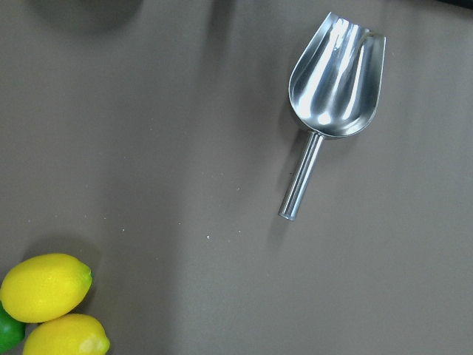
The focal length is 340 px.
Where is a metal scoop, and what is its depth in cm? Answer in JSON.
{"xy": [335, 77], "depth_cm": 37.4}
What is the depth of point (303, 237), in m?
0.403
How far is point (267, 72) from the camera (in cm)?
39.4
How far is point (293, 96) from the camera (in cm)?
36.5
